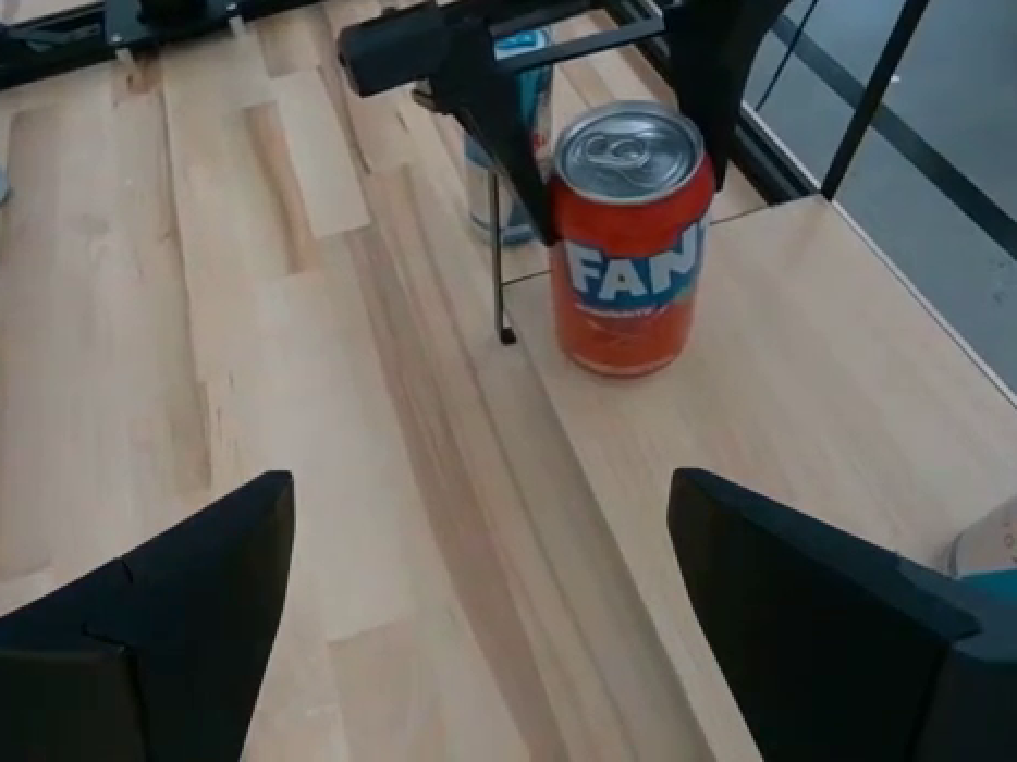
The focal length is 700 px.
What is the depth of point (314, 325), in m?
0.450
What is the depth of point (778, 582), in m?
0.079
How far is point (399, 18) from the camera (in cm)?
22.3
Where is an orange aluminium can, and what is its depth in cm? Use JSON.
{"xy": [634, 175], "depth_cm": 25.8}
